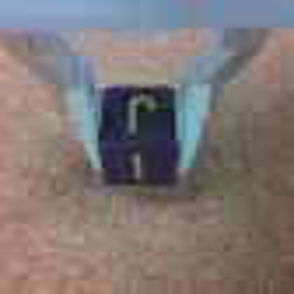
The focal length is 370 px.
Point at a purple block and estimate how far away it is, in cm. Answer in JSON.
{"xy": [145, 152], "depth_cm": 16.9}
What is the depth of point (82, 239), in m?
0.200
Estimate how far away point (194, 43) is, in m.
0.274
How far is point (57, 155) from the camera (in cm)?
23.0
